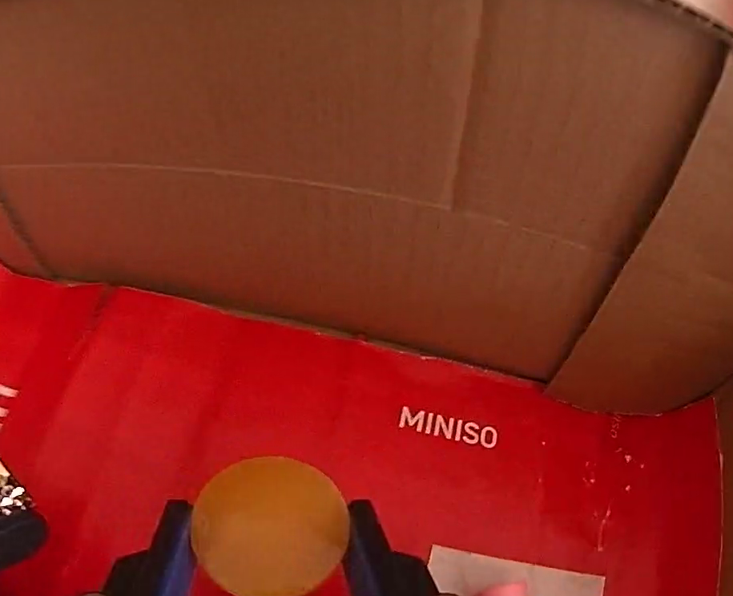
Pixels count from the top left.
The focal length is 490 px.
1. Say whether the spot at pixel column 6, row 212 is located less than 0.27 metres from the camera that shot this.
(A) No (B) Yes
B
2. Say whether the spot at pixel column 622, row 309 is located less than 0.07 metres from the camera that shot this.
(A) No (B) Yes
A
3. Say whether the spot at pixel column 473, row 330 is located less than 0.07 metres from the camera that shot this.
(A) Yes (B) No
B
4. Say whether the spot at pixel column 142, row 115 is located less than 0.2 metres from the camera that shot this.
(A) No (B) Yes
B
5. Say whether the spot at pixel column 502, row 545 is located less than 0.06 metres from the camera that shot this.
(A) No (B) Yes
A
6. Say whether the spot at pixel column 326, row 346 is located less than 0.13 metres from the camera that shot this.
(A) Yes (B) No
B
